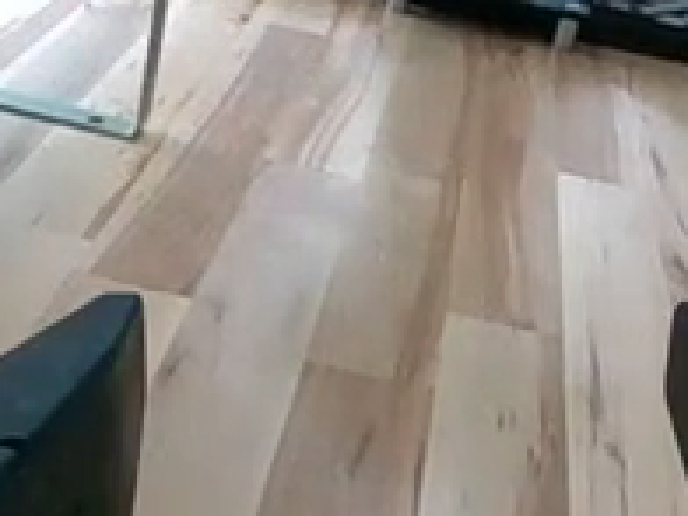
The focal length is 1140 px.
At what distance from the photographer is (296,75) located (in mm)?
620

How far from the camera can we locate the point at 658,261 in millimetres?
510

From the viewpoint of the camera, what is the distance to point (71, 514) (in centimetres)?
8.4

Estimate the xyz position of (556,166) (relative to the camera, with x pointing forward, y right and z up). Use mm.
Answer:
(574, 107, 47)

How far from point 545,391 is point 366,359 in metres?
0.07

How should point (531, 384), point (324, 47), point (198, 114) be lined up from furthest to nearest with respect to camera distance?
1. point (324, 47)
2. point (198, 114)
3. point (531, 384)

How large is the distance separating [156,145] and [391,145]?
119 millimetres

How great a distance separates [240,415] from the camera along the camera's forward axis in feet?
1.23

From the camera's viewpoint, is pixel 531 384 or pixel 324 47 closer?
pixel 531 384

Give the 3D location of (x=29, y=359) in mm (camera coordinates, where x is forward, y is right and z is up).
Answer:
(89, -25, -8)

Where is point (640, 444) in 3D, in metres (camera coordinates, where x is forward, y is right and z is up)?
(0.399, 0.102, -0.063)

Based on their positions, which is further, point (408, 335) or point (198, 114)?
point (198, 114)

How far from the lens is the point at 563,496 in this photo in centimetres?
37.0

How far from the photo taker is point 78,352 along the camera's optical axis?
9.1 cm

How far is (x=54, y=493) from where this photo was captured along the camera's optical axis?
8.0cm

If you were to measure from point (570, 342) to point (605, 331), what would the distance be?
2.0 centimetres

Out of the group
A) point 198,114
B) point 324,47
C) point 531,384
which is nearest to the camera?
point 531,384

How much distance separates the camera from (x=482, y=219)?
0.51m

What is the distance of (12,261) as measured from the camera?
0.42 m

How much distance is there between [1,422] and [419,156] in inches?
19.26

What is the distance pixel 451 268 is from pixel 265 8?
29.3cm

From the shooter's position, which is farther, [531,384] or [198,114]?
[198,114]

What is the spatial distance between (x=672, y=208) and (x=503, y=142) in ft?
0.30
